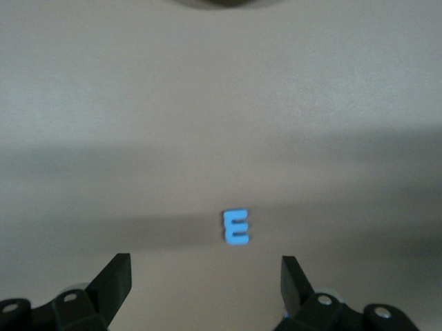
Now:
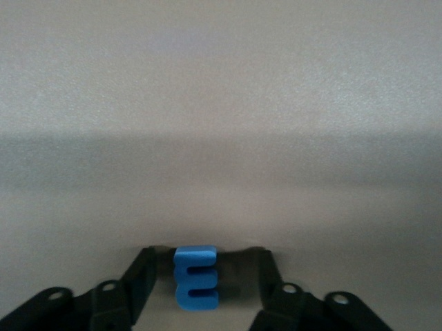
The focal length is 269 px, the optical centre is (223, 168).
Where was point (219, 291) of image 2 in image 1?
[249, 233]
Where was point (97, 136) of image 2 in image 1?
[180, 151]
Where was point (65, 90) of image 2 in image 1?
[163, 127]
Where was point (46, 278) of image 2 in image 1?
[152, 231]
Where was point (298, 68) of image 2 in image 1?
[287, 111]
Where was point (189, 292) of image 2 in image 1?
[233, 234]
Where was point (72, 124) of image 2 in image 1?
[167, 145]
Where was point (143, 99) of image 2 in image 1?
[205, 131]
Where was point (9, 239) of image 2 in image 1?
[132, 210]
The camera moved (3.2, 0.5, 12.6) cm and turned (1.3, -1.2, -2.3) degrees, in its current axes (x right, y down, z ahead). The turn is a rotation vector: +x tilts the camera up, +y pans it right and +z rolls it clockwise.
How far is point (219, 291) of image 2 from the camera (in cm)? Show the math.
Match in image 1: (249, 233)
Lens distortion: small
Corrected for the turn = (249, 233) rotated by (-1.3, 1.2, 2.3) degrees = (252, 241)
Parallax in y = 241 - 291 = -50 px
Pixels from centre = 241 - 168 = 73 px
Depth = (focal length · move down - pixels from centre · move ahead) / parallax = (269 · 0.5 - 73 · 12.6) / (-50) = (134.5 - 919.8) / (-50) = -785.3 / (-50) = 15.7 cm
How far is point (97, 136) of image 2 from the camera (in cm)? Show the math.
Match in image 1: (180, 151)
Lens distortion: small
Corrected for the turn = (180, 151) rotated by (-1.3, 1.2, 2.3) degrees = (186, 156)
Parallax in x = 186 - 97 = 89 px
Pixels from centre = 186 - 223 = -37 px
Depth = (focal length · move right - pixels from centre · move ahead) / parallax = (269 · 3.2 - (-37) · 12.6) / 89 = (860.8 - (-466.2)) / 89 = 1327 / 89 = 14.9 cm
